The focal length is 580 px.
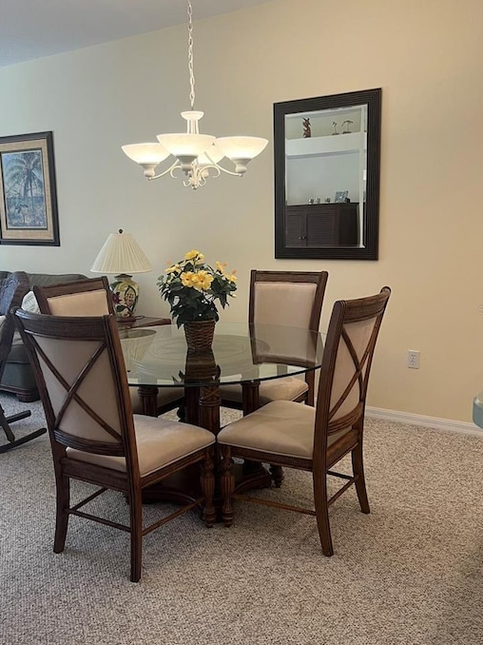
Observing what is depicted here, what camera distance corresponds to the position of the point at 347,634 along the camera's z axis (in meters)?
1.88

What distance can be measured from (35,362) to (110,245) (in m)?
2.18

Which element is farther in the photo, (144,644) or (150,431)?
(150,431)

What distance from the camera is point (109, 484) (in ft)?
7.17

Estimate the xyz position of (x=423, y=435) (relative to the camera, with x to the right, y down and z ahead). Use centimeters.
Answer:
(110, 68, 359)

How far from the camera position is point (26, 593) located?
2.10 m

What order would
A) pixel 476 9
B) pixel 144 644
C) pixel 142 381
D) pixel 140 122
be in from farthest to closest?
pixel 140 122, pixel 476 9, pixel 142 381, pixel 144 644

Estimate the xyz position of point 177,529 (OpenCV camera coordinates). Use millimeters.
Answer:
(-276, 884, 2513)

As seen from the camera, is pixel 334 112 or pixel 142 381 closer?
pixel 142 381

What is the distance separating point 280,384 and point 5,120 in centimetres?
397

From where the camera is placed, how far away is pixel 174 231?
451cm

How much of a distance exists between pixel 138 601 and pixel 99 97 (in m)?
3.95

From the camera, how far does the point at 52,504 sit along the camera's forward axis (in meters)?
2.76

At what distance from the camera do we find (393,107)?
3.51 m

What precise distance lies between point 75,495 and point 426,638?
1714 millimetres

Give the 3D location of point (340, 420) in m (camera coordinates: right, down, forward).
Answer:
(0.39, 0.39, 2.35)

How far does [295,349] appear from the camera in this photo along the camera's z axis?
2.70 metres

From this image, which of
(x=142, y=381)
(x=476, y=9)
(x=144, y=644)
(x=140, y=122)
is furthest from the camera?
(x=140, y=122)

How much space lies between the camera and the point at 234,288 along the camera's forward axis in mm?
2699

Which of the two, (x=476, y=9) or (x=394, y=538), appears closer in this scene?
(x=394, y=538)

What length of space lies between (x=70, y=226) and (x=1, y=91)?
1494mm

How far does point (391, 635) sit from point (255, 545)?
67 centimetres

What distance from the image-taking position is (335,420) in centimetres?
232
